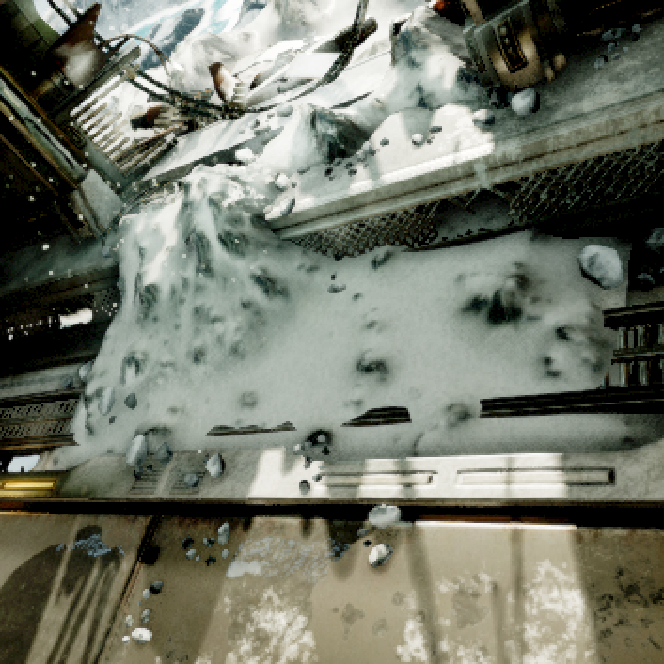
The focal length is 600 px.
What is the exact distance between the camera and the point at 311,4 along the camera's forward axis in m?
7.54

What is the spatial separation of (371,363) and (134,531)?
5.76 ft

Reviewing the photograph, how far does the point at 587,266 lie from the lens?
10.1 feet

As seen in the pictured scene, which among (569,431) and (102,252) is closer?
(569,431)

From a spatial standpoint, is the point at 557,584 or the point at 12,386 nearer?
the point at 557,584

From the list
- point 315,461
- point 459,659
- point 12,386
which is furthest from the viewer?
point 12,386

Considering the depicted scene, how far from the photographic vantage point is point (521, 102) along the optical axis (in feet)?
11.4

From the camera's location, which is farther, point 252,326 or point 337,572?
point 252,326

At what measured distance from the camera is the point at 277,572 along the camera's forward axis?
9.37 feet

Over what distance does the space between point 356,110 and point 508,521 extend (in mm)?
3085

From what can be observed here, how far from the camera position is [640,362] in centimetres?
267

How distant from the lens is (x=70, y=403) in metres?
4.80

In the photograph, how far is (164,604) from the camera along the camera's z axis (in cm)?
306

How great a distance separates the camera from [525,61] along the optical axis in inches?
141

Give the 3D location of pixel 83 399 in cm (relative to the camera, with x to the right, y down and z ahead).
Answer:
(-191, 54, 458)

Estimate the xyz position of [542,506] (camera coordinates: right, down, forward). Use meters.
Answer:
(0.88, 0.74, 2.46)

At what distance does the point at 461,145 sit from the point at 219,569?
9.01 feet

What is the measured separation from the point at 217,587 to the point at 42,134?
412cm

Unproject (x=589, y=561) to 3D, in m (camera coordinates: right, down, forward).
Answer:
(0.98, 0.88, 2.24)

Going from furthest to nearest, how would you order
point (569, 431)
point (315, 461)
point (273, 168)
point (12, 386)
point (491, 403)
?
point (12, 386) > point (273, 168) > point (315, 461) > point (491, 403) > point (569, 431)

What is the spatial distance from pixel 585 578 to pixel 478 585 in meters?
0.41

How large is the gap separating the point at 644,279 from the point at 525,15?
1.62m

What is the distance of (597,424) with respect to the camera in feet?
8.46
